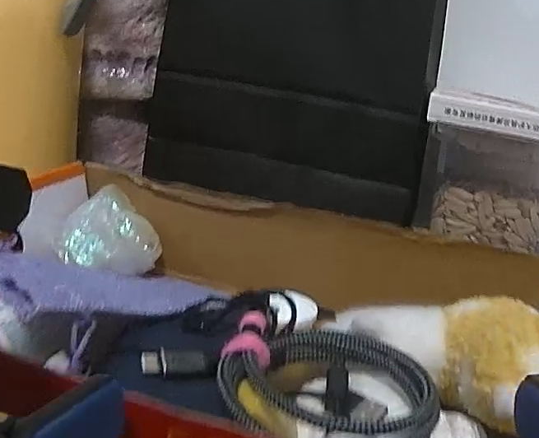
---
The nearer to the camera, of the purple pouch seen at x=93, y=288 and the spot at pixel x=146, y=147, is the purple pouch seen at x=93, y=288.
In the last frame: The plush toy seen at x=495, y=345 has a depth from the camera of 242 millimetres.
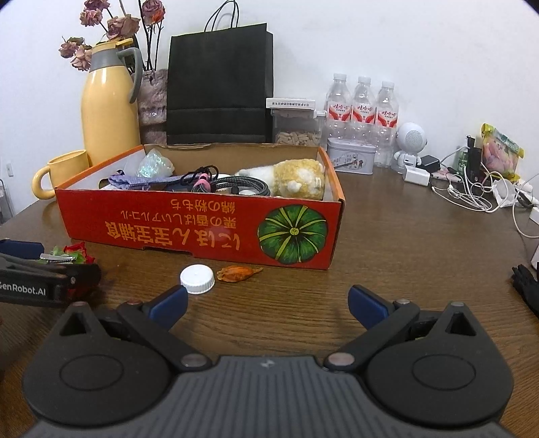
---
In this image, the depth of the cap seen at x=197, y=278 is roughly 201 millimetres.
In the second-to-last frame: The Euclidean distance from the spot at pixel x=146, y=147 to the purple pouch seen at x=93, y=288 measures 333 millimetres.
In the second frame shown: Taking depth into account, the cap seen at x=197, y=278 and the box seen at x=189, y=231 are 46 millimetres apart.
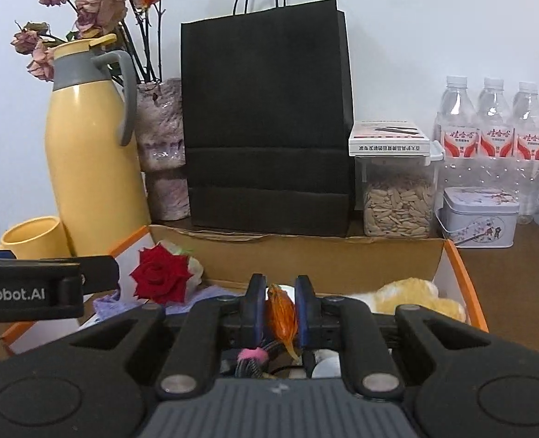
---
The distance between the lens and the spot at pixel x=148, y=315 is 85 millimetres.
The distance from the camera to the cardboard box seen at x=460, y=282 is 237 millimetres.
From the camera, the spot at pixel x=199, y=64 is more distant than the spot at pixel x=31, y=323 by 251 millimetres.
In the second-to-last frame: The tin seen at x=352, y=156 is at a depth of 506 millimetres.
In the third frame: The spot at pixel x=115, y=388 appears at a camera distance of 53 millimetres.
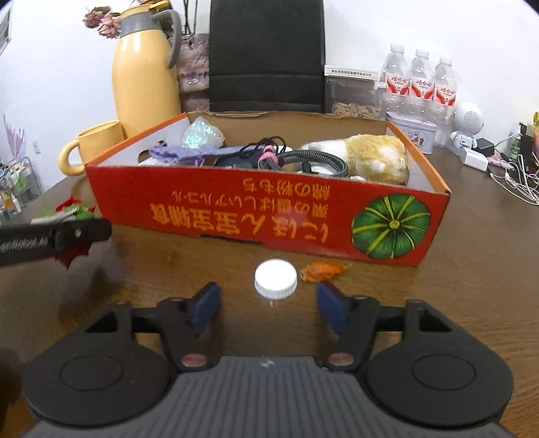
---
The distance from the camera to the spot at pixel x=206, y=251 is 205 millimetres.
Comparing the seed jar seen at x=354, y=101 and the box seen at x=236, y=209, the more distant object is the seed jar.
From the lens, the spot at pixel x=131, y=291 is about 168 millimetres away.
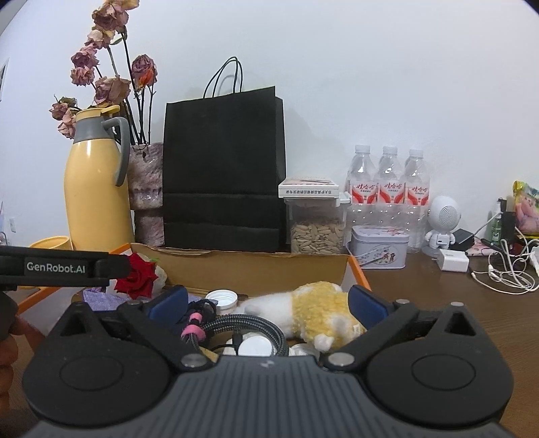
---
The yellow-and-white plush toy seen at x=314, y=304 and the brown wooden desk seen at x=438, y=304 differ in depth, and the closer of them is the yellow-and-white plush toy.
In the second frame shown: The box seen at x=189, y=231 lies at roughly 223 millimetres from the camera.
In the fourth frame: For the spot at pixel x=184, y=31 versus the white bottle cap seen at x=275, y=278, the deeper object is the spot at pixel x=184, y=31.
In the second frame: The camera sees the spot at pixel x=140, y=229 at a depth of 230 millimetres.
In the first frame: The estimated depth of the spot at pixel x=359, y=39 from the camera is 495 millimetres.
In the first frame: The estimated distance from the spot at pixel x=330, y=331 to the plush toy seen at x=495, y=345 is 75 millimetres.
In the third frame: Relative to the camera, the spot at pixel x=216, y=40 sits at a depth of 453 millimetres.
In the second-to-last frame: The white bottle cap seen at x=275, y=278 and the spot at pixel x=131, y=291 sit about 111 millimetres from each other.
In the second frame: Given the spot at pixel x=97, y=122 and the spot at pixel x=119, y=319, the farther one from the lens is the spot at pixel x=97, y=122.
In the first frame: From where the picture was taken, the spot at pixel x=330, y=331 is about 275 millimetres away.
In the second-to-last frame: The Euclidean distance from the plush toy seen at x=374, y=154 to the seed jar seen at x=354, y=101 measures 278 millimetres.
